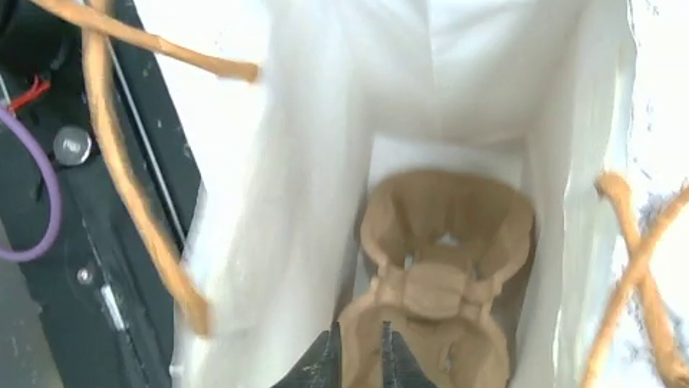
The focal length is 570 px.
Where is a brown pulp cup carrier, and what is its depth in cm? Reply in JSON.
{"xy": [445, 236], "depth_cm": 40.8}
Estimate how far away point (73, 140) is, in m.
0.433
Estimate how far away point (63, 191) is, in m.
0.437
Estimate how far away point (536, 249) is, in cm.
35.1
